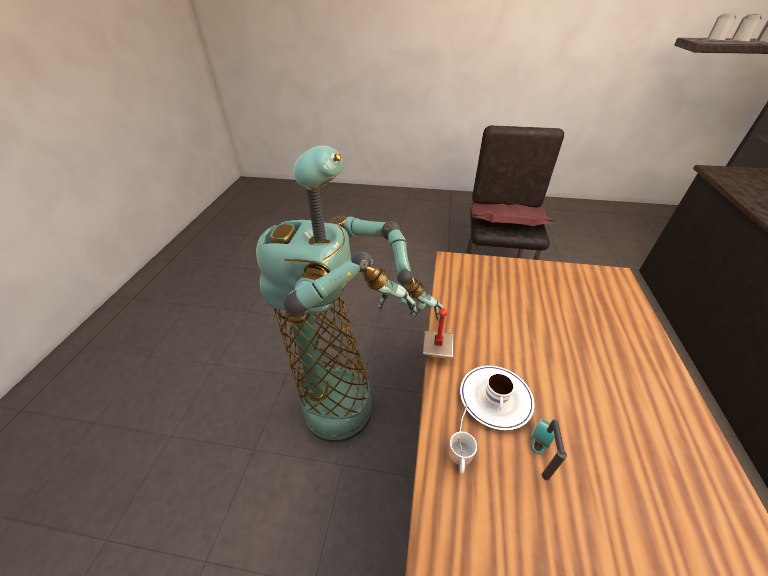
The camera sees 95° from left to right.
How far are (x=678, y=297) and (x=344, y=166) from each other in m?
3.474

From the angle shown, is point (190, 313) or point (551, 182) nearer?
point (190, 313)

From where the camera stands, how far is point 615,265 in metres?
3.145

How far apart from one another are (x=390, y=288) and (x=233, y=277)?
8.016 ft

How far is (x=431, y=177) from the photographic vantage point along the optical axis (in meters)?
4.190

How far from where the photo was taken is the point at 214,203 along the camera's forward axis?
4.053m

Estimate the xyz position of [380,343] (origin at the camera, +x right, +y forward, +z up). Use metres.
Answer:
(-0.025, 2.506, -0.392)

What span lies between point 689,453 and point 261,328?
241.7 centimetres

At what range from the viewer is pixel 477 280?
185.7 cm

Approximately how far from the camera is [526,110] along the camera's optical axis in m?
3.568

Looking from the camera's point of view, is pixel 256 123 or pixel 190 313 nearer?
pixel 190 313

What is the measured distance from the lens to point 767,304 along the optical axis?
6.176 feet

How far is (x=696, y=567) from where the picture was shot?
96.0 cm

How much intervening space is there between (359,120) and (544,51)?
1882 millimetres

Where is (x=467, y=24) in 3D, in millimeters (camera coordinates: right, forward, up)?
(752, 3194, 2374)

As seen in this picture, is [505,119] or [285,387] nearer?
[285,387]

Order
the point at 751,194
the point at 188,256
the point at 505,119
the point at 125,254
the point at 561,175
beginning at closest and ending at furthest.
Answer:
1. the point at 751,194
2. the point at 125,254
3. the point at 188,256
4. the point at 505,119
5. the point at 561,175

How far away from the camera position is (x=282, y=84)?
3780 millimetres

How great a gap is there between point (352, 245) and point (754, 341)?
284.0 centimetres

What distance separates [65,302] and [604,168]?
5.017m

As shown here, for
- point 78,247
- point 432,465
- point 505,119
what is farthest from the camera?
point 505,119

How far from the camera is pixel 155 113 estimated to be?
10.338 ft

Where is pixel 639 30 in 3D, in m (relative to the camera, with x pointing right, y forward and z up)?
(2.185, 3.032, 2.202)
